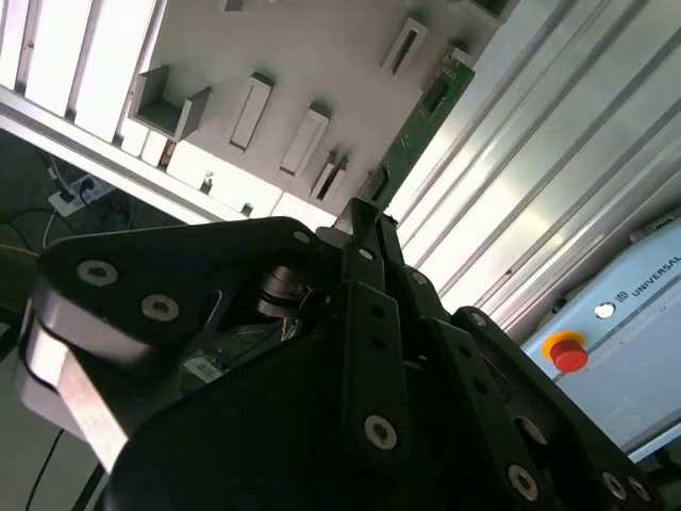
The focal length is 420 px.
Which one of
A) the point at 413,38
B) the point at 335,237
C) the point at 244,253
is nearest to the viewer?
the point at 244,253

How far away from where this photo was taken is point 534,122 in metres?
0.324

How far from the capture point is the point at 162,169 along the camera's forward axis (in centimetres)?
36.1

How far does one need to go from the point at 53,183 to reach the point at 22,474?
36.67 inches

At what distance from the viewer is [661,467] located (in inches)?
71.86

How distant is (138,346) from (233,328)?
37 millimetres

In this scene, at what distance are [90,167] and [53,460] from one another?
1507mm

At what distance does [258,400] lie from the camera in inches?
2.64

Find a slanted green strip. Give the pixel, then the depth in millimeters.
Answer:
(425, 121), 152 millimeters

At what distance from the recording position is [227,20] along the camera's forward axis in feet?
0.952

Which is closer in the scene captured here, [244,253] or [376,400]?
[376,400]

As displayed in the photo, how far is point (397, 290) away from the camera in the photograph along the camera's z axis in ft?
0.409

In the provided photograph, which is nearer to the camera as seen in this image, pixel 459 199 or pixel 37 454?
pixel 459 199

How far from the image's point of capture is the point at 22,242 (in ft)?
4.574

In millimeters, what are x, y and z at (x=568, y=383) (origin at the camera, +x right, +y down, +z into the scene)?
(231, 131, 420)

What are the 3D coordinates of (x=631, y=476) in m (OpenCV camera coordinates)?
(0.060, 0.045, 0.085)

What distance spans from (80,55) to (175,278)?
326mm

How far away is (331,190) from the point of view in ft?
1.083
